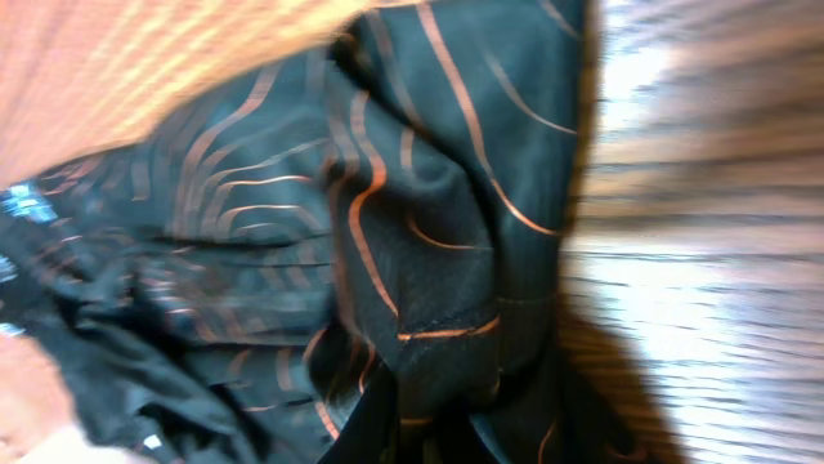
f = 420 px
How far apart are the jaw tips and the patterned fabric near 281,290, in centimetres?
=> 8.8
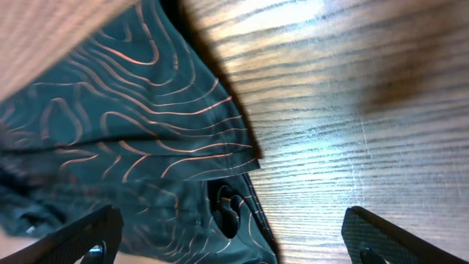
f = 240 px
How far apart are the jaw tips and the patterned fabric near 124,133, in centimetres?
=> 13.3
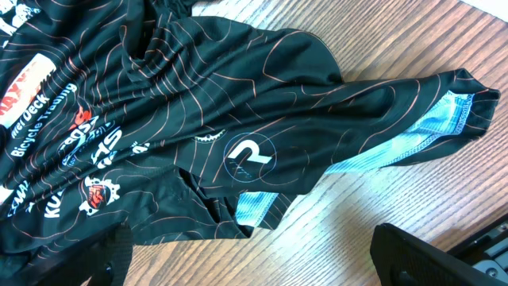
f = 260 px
How far apart are the jaw tips and the small logo near 103,190, in centimetres?
=> 21.0
